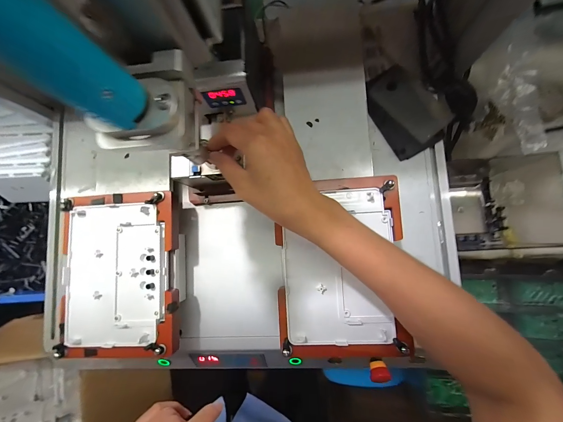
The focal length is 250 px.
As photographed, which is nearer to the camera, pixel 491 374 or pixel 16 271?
pixel 491 374

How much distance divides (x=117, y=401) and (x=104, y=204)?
17.98 inches

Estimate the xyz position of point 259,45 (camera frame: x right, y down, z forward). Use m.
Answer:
(-0.031, -0.242, 0.365)

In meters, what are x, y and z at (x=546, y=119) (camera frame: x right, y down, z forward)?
(0.501, -0.174, 0.474)

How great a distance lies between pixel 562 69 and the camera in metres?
0.475

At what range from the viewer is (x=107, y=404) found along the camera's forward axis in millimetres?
509

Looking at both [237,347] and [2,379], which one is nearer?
[237,347]

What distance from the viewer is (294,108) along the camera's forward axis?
1.229ft

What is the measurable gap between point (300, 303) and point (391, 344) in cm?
11.6

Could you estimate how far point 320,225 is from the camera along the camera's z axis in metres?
0.228

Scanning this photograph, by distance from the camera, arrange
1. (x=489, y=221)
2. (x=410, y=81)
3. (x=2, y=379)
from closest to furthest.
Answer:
1. (x=410, y=81)
2. (x=489, y=221)
3. (x=2, y=379)

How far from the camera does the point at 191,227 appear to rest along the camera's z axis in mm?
408

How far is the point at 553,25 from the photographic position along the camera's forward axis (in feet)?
1.438

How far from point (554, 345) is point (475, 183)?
0.491 meters

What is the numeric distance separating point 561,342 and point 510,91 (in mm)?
645

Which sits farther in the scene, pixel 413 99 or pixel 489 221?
pixel 489 221

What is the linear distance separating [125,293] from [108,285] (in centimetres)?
2.7

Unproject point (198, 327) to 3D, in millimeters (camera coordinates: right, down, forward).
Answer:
(-128, 179, 386)

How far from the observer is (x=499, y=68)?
1.144 ft

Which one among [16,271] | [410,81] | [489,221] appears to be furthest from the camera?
[16,271]

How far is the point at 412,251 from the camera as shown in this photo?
0.373 metres

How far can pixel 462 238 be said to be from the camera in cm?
47.4

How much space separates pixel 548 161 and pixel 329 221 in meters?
0.410
